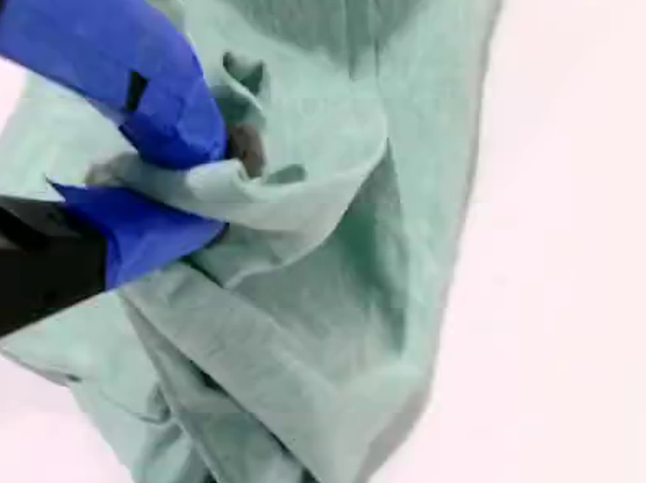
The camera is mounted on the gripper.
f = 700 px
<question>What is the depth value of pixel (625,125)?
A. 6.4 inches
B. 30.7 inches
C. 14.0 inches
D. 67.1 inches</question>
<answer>A. 6.4 inches</answer>
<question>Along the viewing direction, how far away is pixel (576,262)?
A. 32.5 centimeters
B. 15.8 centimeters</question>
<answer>B. 15.8 centimeters</answer>
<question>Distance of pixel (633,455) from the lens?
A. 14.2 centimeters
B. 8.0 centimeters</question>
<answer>A. 14.2 centimeters</answer>
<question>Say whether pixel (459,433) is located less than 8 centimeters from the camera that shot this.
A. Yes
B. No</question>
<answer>B. No</answer>
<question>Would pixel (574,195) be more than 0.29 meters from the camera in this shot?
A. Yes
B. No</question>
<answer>B. No</answer>
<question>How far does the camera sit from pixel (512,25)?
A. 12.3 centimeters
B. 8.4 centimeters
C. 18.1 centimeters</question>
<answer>C. 18.1 centimeters</answer>
